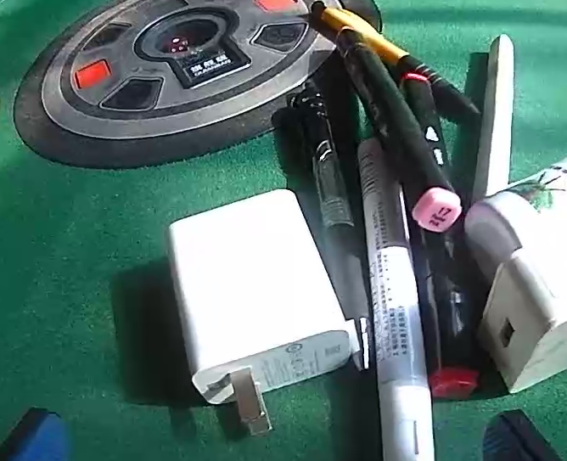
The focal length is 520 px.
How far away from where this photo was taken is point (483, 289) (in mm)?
160

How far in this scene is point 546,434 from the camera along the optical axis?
5.31 inches

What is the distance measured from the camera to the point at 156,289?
18.9 centimetres

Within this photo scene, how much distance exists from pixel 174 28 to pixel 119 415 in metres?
0.250

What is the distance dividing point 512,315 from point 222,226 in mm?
92

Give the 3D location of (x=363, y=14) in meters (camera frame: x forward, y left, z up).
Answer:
(0.295, -0.049, 0.132)

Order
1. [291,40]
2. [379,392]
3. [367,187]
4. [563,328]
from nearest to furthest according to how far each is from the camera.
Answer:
[563,328], [379,392], [367,187], [291,40]

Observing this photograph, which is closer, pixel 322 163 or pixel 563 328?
pixel 563 328

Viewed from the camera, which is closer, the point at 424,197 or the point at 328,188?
the point at 424,197

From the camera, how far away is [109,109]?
268mm

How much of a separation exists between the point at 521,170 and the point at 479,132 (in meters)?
0.027

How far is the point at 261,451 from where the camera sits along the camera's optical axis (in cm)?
14.6

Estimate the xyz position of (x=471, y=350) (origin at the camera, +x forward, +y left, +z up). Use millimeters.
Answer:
(147, -57, -35)

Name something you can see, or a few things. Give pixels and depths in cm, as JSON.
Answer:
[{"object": "flat white stick", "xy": [496, 116], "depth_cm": 20.5}, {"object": "slim black pen", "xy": [326, 167], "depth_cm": 20.0}, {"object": "gold-banded pen", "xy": [368, 36], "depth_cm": 26.0}, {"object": "red cap", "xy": [453, 384], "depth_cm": 14.1}, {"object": "white plug charger", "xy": [258, 286], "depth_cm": 15.1}, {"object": "long white marker", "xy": [394, 320], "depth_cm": 15.0}]

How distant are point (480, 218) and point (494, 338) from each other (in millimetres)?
38

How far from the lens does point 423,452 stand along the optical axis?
128 mm

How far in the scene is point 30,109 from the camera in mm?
285

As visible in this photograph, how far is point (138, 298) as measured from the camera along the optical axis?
187 millimetres
